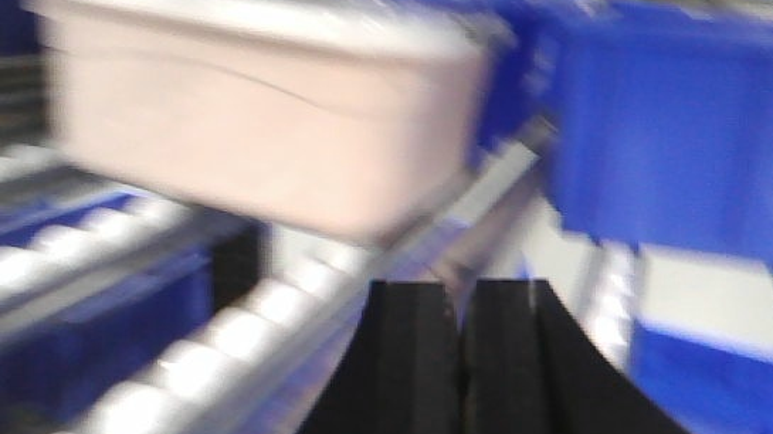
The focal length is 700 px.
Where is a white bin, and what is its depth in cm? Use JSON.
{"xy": [319, 117], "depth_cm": 42.3}
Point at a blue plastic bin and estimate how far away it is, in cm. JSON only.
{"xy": [732, 135], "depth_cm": 46.4}
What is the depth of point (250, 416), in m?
0.32
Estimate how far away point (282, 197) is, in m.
0.45
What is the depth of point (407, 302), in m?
0.10
